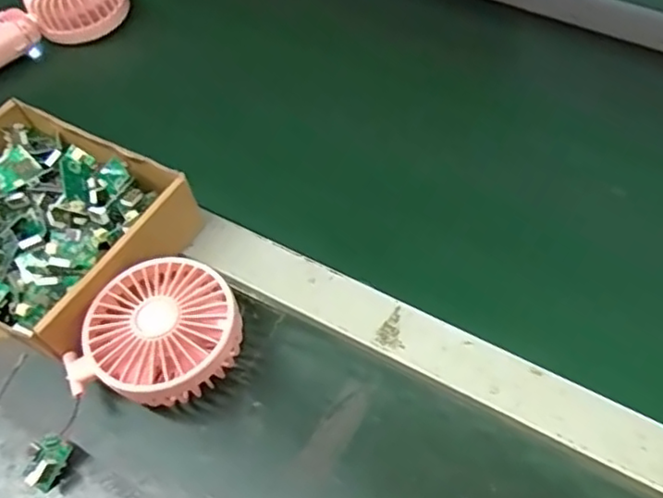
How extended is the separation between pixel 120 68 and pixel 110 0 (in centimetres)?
6.7

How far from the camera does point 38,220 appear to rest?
0.420m

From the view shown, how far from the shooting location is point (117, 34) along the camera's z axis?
0.653 metres

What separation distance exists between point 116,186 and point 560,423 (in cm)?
32.8

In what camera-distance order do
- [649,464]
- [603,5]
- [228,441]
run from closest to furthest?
[649,464] → [228,441] → [603,5]

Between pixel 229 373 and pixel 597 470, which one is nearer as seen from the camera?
pixel 597 470

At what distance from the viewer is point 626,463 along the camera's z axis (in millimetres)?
334

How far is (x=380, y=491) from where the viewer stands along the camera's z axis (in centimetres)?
34.7

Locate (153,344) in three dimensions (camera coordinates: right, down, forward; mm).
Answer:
(-102, 57, 372)

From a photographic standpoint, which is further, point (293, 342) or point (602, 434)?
point (293, 342)

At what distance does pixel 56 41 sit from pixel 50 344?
0.356m

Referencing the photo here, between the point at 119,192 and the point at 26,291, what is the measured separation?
3.40 inches

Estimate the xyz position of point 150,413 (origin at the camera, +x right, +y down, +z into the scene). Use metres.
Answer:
(-0.109, 0.101, 0.390)

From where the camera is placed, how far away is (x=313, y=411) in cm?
38.1

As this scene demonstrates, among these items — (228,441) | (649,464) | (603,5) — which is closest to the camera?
(649,464)

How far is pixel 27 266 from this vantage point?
416 millimetres

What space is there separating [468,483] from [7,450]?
0.275m

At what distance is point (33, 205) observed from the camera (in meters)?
0.444

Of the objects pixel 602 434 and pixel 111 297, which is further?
pixel 111 297

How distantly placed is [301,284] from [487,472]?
172 millimetres

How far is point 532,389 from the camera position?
1.205 ft

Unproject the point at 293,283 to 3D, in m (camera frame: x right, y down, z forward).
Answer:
(-0.024, 0.024, 0.427)

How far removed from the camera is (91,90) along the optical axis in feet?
2.128
